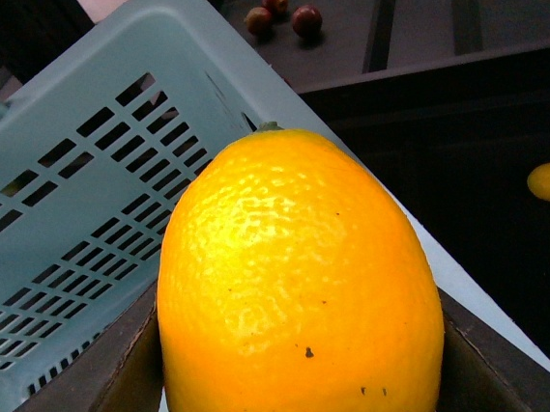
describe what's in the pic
A shiny yellow-orange fruit fills the foreground next to a pale blue-grey slotted basket, with a few dark red round items and another yellow object further back on a dark surface.
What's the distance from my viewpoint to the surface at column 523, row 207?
about 55.6 centimetres
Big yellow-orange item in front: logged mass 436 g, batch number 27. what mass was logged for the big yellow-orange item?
Its logged mass is 436 g.
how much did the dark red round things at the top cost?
Can't tell from the photo.
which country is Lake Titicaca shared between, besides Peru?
Lake Titicaca is shared between Peru and Bolivia.
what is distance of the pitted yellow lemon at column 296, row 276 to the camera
about 6.5 centimetres
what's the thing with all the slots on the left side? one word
Basket
